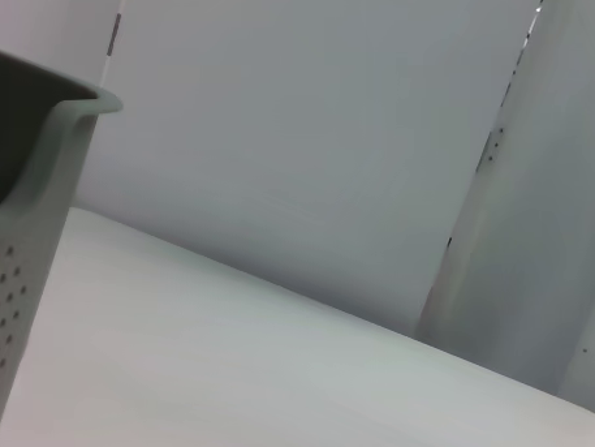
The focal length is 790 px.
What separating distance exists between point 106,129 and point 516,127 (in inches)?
17.16

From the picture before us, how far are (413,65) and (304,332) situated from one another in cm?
29.1

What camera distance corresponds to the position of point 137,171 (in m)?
0.87

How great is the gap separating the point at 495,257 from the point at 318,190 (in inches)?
8.13

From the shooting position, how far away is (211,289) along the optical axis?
2.476ft

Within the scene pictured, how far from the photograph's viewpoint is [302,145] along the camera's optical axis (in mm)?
833

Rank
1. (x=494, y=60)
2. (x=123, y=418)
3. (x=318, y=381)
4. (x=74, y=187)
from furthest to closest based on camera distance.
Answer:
(x=494, y=60), (x=318, y=381), (x=123, y=418), (x=74, y=187)

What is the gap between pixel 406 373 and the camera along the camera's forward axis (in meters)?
0.70

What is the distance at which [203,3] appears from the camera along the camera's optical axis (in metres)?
0.82

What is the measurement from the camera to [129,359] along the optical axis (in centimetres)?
56.0

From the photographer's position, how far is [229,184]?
33.69 inches

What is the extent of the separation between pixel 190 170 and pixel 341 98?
18.2cm

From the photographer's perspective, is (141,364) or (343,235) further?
(343,235)

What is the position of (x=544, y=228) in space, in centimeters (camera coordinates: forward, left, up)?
(89.8, -28.1, -0.6)

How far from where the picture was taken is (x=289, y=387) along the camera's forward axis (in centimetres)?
59.5

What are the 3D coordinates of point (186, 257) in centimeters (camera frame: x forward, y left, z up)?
(83.3, 11.6, -3.5)

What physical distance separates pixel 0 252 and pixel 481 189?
61.8cm

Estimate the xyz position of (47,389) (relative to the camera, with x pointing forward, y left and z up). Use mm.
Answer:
(486, 150, -100)

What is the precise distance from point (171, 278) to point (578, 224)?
0.49 meters

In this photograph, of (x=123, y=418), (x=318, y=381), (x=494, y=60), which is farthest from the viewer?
(x=494, y=60)

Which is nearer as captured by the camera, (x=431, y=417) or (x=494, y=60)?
(x=431, y=417)

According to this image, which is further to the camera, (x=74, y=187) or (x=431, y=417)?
(x=431, y=417)

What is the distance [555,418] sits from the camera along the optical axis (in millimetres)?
708
